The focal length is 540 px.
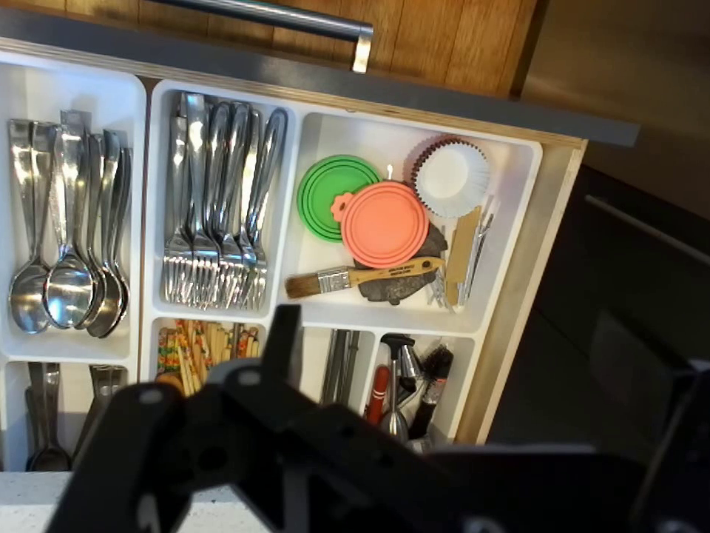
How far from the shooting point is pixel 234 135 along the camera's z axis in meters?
0.499

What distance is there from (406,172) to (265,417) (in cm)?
47.0

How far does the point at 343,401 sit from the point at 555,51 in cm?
82.6

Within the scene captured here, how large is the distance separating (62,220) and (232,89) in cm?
20.7

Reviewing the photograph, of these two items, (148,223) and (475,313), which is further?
(475,313)

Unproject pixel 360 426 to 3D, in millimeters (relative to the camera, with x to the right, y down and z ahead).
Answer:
(1, 27, 93)

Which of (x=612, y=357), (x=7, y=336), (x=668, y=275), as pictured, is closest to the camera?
(x=612, y=357)

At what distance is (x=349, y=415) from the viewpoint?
96 mm

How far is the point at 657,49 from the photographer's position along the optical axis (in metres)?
0.812

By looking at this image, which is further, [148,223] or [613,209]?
[613,209]

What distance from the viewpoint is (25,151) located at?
0.463m

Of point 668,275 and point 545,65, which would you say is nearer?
point 668,275

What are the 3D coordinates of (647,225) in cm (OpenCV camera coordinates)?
(42.7, -6.0, 80.2)

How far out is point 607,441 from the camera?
85.1cm

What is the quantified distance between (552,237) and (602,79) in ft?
1.763

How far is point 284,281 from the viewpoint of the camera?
57.3 centimetres

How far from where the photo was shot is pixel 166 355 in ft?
1.891

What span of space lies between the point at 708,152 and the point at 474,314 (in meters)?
0.393

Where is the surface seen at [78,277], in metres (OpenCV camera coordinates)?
(-0.259, 0.011, 0.505)

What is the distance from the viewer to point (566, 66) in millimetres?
1032

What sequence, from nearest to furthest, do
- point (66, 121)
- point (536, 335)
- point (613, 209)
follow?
point (66, 121)
point (613, 209)
point (536, 335)

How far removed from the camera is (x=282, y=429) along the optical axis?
9.4cm

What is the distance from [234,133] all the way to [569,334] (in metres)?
0.717
